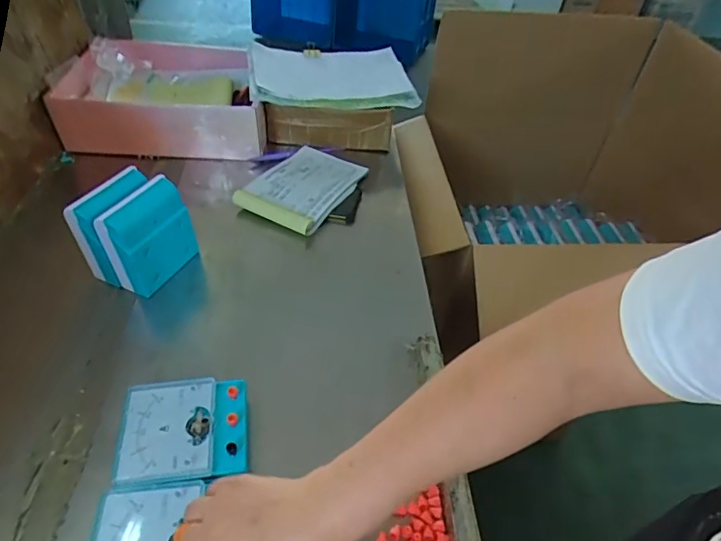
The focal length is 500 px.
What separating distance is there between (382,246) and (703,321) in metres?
0.52

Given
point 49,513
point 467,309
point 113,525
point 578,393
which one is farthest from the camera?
point 467,309

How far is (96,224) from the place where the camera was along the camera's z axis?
567 mm

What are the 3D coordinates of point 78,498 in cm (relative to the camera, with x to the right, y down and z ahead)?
(-25.7, 20.7, 44.7)

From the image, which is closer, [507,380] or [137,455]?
[507,380]

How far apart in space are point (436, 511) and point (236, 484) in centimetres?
20.2

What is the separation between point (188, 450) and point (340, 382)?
0.744 ft

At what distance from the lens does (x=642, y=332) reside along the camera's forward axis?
0.28 m

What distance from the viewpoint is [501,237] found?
3.251ft

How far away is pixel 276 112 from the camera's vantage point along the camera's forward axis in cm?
85.2

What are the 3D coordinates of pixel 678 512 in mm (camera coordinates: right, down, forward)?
(269, 205, 422)

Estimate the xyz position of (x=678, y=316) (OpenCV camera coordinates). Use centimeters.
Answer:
(16.6, 2.4, 26.2)

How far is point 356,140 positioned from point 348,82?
0.20 m

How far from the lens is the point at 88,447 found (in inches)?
19.21

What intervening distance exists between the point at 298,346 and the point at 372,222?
9.39 inches

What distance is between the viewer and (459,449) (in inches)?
13.30

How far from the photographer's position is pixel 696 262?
0.27 m

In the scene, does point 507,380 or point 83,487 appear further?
point 83,487

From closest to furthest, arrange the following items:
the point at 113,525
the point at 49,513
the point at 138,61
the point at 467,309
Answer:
1. the point at 113,525
2. the point at 49,513
3. the point at 467,309
4. the point at 138,61

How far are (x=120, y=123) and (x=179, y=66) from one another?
213 mm

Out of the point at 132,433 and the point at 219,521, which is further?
the point at 132,433

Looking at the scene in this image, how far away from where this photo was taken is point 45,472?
462 millimetres

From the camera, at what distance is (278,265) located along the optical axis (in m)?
0.70
